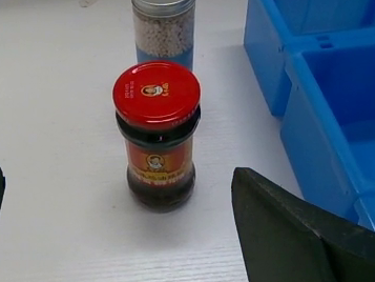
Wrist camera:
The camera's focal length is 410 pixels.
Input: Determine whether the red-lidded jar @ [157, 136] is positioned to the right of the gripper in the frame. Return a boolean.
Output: True
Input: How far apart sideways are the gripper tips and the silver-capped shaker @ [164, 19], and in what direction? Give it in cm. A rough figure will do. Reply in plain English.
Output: The lateral shift required before the jaws line up with the silver-capped shaker @ [164, 19] is 3 cm to the right.
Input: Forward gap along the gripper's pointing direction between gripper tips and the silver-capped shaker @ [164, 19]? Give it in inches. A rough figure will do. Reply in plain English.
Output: The fingertips would draw level with the silver-capped shaker @ [164, 19] after a forward move of 9 in.
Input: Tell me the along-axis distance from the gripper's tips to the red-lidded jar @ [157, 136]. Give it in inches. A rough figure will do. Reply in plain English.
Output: Counting only the direction the gripper points, the red-lidded jar @ [157, 136] is ahead of the jaw tips by 4 in.
